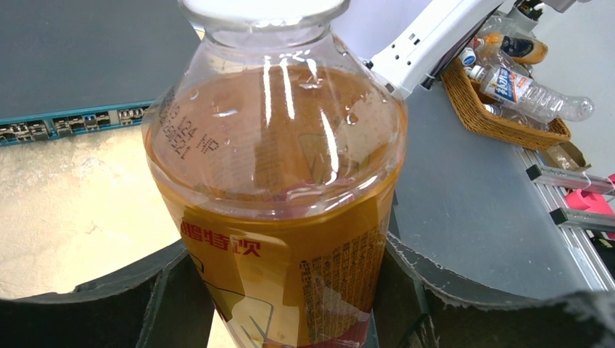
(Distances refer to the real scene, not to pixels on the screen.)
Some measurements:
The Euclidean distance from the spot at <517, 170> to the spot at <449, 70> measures 29.4 centimeters.
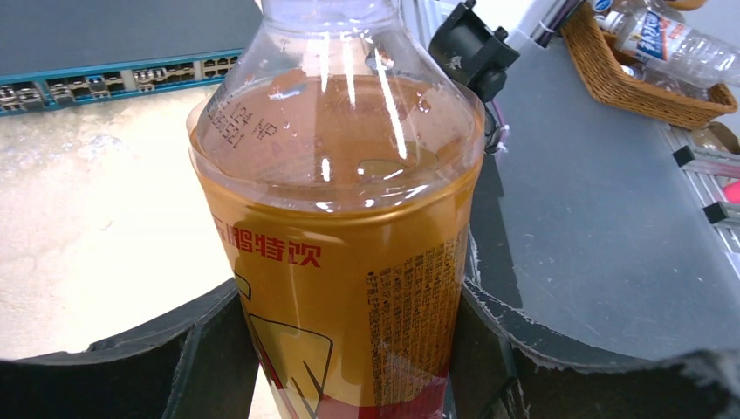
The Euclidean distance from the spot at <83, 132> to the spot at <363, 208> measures 40.6 centimeters.
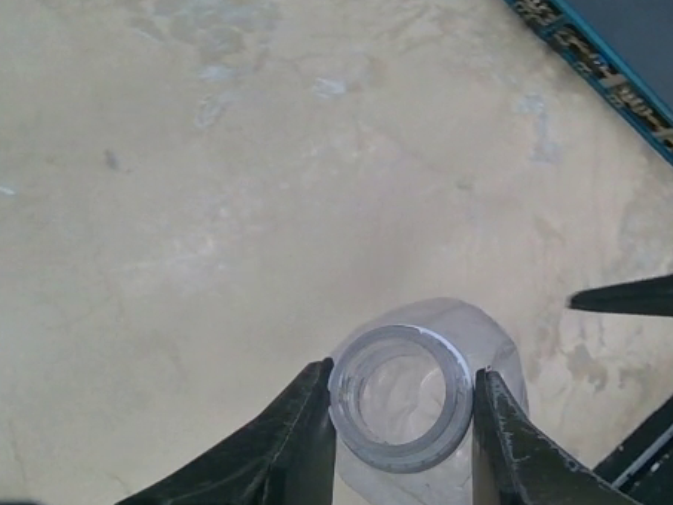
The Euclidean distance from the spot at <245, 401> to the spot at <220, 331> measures 4.6 centimeters.
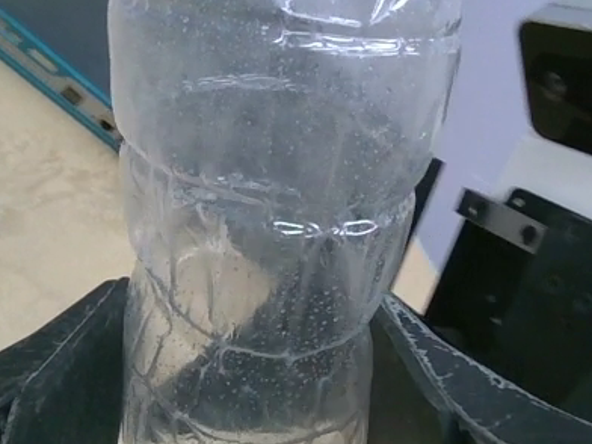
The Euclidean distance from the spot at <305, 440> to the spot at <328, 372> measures 1.5 centimeters.
